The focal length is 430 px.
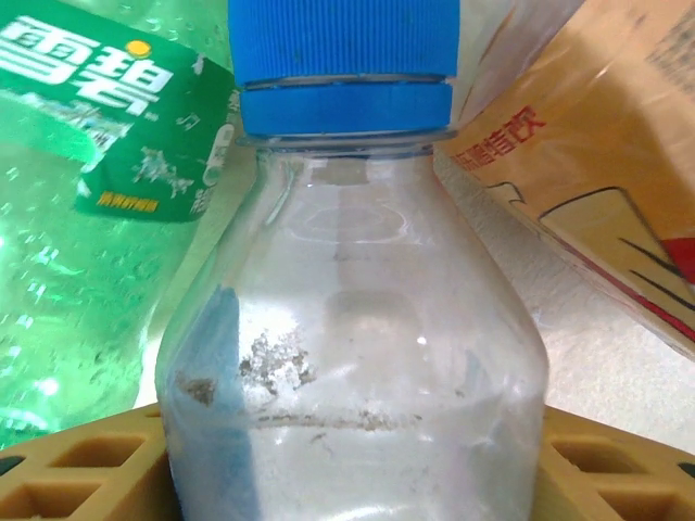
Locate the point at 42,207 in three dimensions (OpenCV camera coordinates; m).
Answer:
(-0.049, -0.008, 0.069)

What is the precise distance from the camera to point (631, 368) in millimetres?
129

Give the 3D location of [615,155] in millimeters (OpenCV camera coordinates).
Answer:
(39, -15, 61)

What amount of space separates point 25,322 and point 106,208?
0.086 ft

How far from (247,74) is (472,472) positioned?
6.2 cm

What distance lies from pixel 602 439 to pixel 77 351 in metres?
0.096

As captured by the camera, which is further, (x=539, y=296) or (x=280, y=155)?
(x=539, y=296)

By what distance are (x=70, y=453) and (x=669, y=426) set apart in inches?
6.40

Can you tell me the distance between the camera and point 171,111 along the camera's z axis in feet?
0.242

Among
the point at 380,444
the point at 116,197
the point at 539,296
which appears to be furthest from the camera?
the point at 539,296

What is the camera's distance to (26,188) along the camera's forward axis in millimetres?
68

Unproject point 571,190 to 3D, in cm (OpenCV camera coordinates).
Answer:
(3.6, -1.1, 6.8)

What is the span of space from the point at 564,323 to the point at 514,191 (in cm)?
6.8

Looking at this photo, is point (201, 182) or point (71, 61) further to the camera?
point (201, 182)

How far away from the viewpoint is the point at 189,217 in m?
0.088

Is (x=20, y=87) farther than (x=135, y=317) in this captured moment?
No

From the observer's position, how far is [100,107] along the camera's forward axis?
2.60 inches

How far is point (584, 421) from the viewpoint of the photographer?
0.249ft

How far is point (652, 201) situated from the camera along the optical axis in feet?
0.203

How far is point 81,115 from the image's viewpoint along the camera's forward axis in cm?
6.5

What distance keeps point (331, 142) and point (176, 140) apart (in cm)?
3.3

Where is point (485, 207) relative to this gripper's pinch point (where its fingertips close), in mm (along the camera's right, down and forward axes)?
(38, -48, 23)

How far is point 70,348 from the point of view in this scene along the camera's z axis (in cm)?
8.1

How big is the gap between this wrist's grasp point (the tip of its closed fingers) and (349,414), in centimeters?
4.7

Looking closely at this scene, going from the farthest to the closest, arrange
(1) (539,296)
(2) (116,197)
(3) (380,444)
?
(1) (539,296), (2) (116,197), (3) (380,444)

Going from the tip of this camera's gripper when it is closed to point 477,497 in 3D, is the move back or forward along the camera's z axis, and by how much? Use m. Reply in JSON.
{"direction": "back", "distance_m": 0.040}

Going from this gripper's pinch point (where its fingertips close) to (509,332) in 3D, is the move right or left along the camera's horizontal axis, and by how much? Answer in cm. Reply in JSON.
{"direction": "right", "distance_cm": 2.4}
